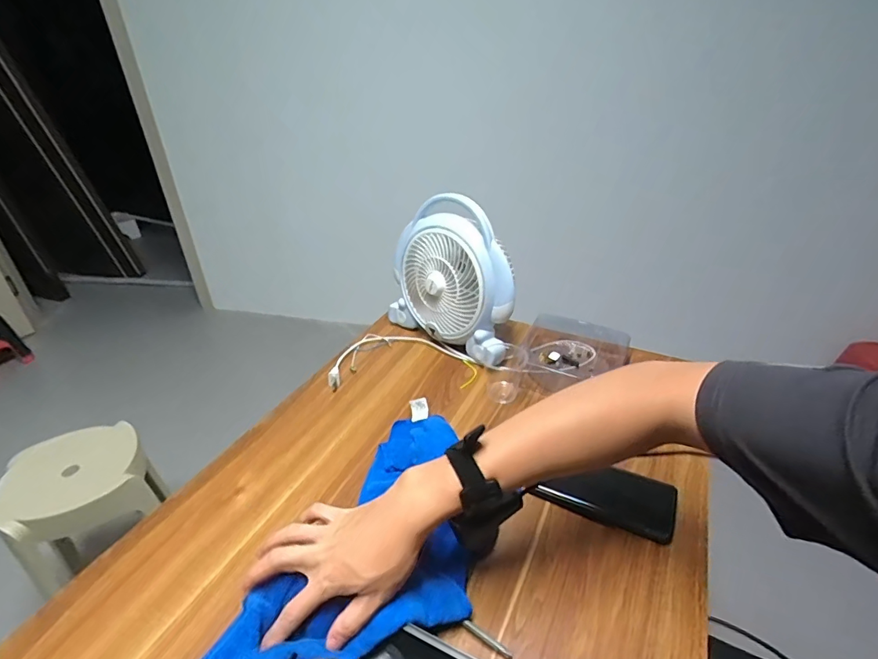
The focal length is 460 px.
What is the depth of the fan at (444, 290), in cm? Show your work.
Opposite edges: (467, 197), (467, 355)
Physical size ≈ 27.2 cm
Apparent size = 355 − 197 = 158 px
Depth = focal length × physical size ÷ apparent size = 460 × 27.2 ÷ 158 = 79.2 cm
